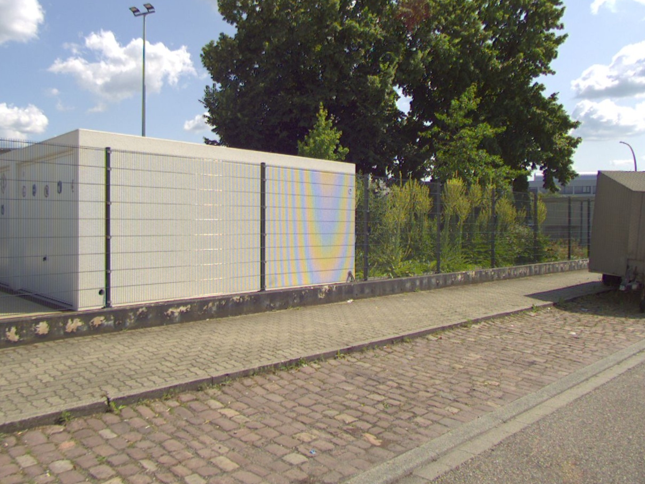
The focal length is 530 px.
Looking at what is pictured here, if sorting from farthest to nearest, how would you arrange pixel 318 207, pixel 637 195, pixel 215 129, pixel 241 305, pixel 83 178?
pixel 215 129
pixel 637 195
pixel 318 207
pixel 241 305
pixel 83 178

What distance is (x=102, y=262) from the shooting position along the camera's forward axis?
711 centimetres

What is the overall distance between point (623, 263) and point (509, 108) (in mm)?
13386

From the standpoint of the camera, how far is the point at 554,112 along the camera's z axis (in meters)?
23.0

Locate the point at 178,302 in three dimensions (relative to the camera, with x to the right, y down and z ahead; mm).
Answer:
(-1858, 761, 6706)

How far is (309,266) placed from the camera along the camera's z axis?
10252 mm

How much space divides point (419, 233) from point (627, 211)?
16.7ft

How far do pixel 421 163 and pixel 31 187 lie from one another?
730 inches

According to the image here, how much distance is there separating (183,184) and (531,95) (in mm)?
19035

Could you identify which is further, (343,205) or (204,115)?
(204,115)

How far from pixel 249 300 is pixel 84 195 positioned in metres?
2.72

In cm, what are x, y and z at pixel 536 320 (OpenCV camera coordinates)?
(332, 118, 898)

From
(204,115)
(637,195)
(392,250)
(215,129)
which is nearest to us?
(637,195)

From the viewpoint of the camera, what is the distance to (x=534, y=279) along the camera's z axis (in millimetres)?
13743

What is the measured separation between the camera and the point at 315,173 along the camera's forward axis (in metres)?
10.4

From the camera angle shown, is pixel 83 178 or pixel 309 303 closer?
pixel 83 178

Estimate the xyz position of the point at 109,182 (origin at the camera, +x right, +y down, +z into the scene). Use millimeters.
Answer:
(-3006, -801, 7160)

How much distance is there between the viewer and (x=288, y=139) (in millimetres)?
22450

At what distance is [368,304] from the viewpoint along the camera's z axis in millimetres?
8909

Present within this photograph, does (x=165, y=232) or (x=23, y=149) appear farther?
(x=23, y=149)

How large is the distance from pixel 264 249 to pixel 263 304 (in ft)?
5.54

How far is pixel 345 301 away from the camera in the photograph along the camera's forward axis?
9126 mm

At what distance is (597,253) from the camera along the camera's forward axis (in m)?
12.2
